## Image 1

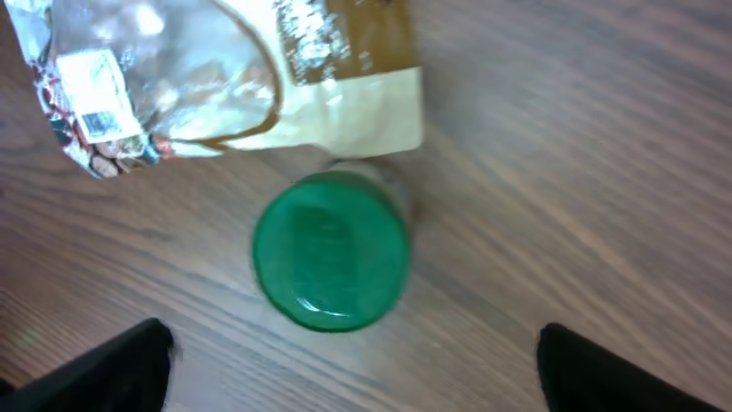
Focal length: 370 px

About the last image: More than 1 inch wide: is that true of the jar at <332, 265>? yep
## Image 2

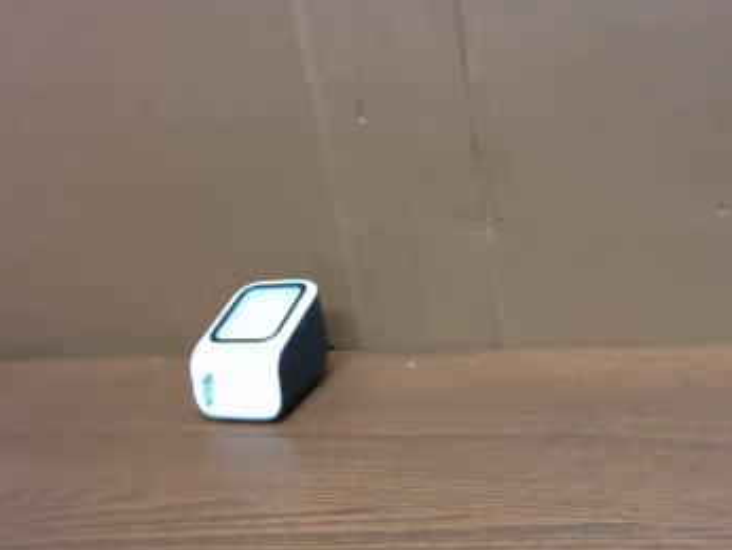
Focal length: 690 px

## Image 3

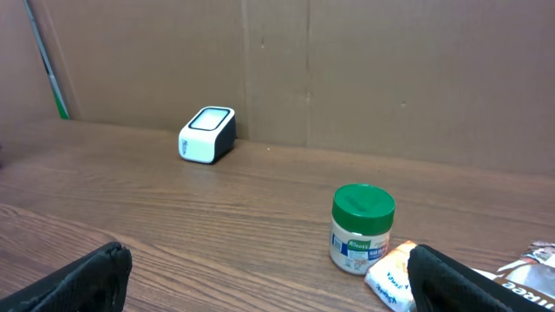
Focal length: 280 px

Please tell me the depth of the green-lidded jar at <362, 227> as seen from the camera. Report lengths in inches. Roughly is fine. approx. 11 inches
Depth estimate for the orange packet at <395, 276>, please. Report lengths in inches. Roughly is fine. approx. 11 inches
